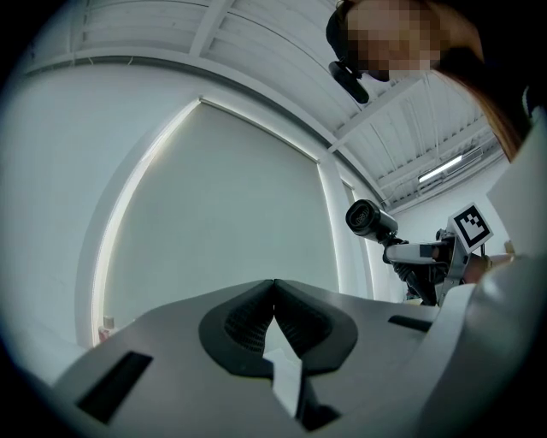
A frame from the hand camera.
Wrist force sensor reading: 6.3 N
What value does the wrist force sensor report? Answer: 6.3 N
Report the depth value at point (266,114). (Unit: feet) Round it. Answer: 4
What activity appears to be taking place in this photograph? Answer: Possibly operating or demonstrating robotic grippers
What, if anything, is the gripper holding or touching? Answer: The gripper does not clearly appear to be holding any object.
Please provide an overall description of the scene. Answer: The view is a wide, fisheye image looking upward in a bright room with white walls and a white beamed ceiling. A large pale panel with light along its edges stands in the background, and dark gripper fingers are in the foreground. On the right are a person with a blurred face, a black cylindrical device and a square black-and-white marker.
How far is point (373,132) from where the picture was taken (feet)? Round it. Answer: 5
